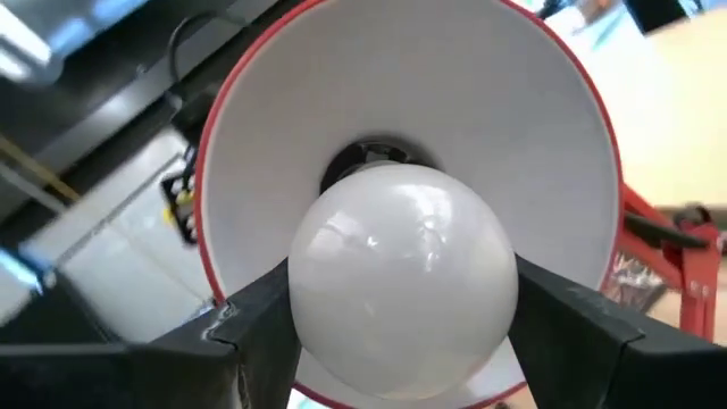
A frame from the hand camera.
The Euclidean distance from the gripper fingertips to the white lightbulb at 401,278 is 0.031 meters.
